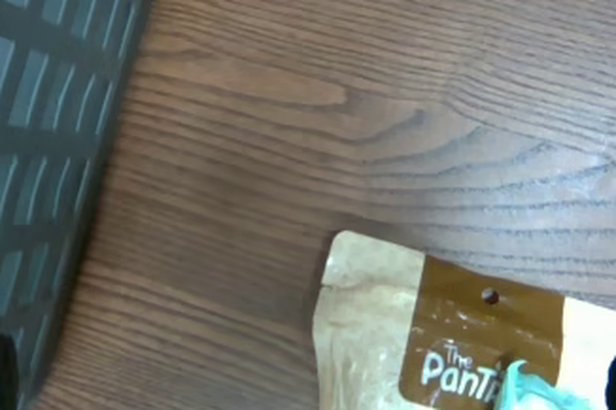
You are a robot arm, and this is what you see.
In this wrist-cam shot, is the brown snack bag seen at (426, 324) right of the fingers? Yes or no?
Yes.
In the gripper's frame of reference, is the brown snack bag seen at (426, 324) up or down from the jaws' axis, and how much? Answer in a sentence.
The TCP, moving up or down in the tool frame to center on the brown snack bag seen at (426, 324), needs to go 119 mm down.
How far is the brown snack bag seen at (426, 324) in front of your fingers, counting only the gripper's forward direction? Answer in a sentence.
In the gripper's forward direction, the gap from the tips to the brown snack bag seen at (426, 324) measures 138 mm.
